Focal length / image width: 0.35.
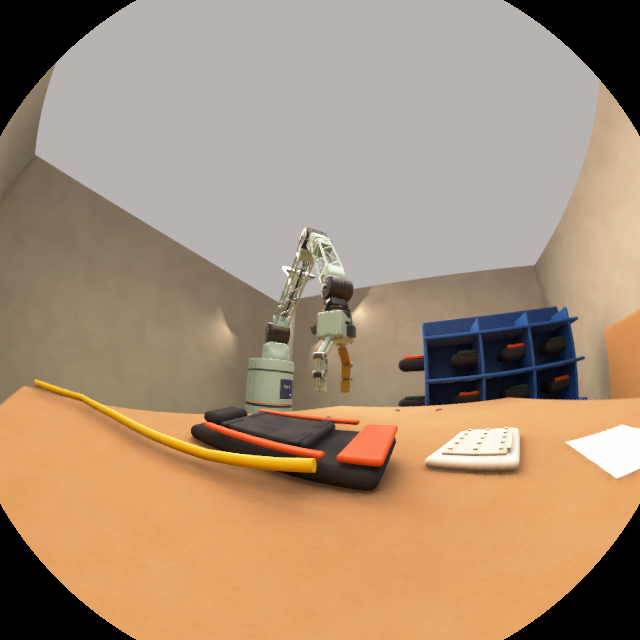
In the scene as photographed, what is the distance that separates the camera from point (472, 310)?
258.6 cm

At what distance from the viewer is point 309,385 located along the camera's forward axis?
11.234ft

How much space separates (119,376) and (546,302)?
5383 millimetres

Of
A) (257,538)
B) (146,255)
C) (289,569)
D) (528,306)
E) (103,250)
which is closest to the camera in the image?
(289,569)

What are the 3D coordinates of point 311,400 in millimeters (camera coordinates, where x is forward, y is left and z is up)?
(3328, 133, -1260)

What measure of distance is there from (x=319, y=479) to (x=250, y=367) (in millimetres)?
1150

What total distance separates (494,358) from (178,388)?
130.53 inches

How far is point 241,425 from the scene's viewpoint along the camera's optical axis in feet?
1.046

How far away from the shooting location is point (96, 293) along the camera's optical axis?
1404 mm

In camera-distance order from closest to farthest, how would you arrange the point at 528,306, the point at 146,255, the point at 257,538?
the point at 257,538
the point at 146,255
the point at 528,306

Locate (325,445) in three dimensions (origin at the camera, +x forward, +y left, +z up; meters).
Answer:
(0.283, -0.008, -0.179)

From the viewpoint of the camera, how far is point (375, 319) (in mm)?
3247

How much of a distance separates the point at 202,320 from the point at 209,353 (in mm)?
451

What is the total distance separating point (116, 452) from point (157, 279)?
2.622 meters

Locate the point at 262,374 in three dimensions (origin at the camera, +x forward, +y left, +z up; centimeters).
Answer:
(122.3, 33.0, -31.3)

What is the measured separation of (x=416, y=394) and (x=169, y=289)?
340.5cm

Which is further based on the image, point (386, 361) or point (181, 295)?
point (386, 361)

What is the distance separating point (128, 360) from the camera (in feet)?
5.546

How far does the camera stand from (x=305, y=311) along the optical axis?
3.887 meters

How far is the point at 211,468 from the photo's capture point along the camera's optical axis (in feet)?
0.718

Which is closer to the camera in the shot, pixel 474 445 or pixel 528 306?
pixel 474 445

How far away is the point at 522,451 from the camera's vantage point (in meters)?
0.198

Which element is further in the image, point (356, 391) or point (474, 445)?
point (356, 391)
